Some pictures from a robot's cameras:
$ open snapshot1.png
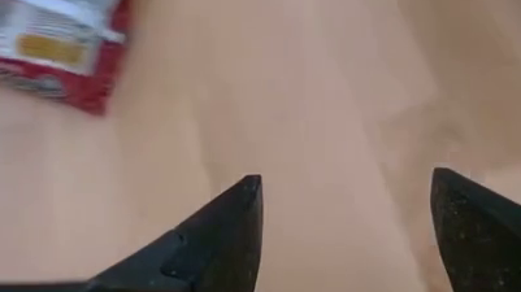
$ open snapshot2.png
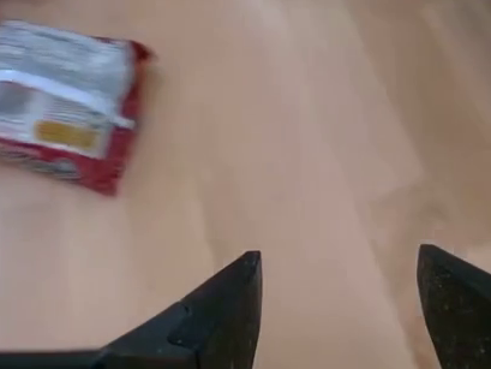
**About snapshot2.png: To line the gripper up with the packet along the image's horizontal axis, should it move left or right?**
Left

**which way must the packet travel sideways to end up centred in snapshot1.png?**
Right

